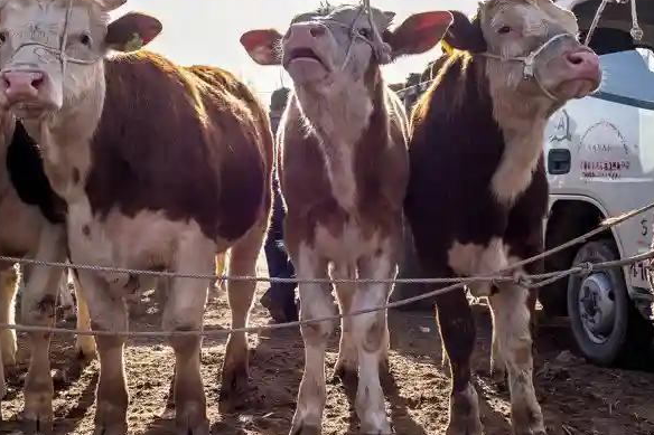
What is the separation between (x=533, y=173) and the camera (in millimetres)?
4868

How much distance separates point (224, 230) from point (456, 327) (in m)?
1.53

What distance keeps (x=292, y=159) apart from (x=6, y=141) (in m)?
1.69

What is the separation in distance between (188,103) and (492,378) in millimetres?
2921

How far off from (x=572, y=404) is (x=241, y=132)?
2.77 m

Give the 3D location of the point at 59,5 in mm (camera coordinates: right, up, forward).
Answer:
(-1333, 1062, 4272)

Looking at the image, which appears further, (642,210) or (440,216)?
(440,216)

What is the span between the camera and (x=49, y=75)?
3.95 metres

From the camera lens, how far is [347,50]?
14.8ft

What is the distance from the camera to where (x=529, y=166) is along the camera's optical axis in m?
4.74

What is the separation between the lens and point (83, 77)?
14.2 feet

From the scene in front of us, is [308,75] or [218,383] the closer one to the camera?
[308,75]

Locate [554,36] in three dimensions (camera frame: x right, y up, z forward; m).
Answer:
(1.12, 0.90, 4.35)

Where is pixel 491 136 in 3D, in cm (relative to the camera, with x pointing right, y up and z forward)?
(89, 44, 477)

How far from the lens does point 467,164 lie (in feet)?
15.8

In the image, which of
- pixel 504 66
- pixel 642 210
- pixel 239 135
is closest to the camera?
pixel 642 210

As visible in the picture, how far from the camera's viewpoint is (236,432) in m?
4.98

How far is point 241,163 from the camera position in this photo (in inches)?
221

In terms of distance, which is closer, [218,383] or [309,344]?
[309,344]

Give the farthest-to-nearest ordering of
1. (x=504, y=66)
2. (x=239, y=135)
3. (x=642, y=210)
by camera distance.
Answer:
(x=239, y=135) > (x=504, y=66) > (x=642, y=210)

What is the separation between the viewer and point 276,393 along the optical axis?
5891 millimetres

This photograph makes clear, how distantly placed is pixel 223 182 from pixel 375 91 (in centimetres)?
112

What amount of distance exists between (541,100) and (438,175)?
29.2 inches
